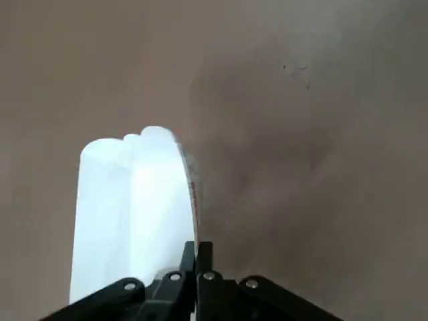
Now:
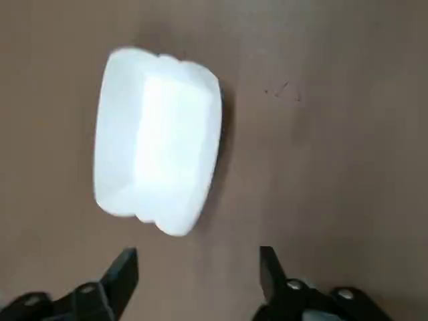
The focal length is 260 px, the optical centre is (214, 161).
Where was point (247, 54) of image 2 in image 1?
[281, 29]
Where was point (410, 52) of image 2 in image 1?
[411, 88]
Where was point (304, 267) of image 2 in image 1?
[248, 228]
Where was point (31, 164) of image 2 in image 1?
[50, 46]
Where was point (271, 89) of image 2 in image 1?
[287, 70]
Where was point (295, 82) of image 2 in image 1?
[310, 72]
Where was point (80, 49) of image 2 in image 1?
out of view
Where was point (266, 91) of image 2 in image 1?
[282, 69]
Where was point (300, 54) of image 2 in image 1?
[325, 50]
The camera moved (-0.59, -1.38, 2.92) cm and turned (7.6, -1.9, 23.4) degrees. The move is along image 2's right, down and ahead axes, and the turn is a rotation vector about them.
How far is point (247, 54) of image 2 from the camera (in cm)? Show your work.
In image 1: (281, 29)
Lens distortion: small
With the camera's turn undone = (281, 29) rotated by (-7.6, 1.9, -23.4) degrees = (237, 52)
Parallax in x = 237 - 247 = -10 px
Pixels from centre = 237 - 214 = 23 px
Depth = (focal length × move right - pixels from centre × move ahead) / parallax = (260 × (-0.59) - 23 × 2.92) / (-10) = (-153.4 - 67.16) / (-10) = -220.56 / (-10) = 22.1 cm
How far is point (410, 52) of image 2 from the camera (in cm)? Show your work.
In image 1: (411, 88)
Lens distortion: small
With the camera's turn undone = (411, 88) rotated by (-7.6, 1.9, -23.4) degrees = (377, 51)
Parallax in x = 377 - 410 = -33 px
Pixels from centre = 377 - 214 = 163 px
Depth = (focal length × move right - pixels from centre × move ahead) / parallax = (260 × (-0.59) - 163 × 2.92) / (-33) = (-153.4 - 475.96) / (-33) = -629.36 / (-33) = 19.1 cm
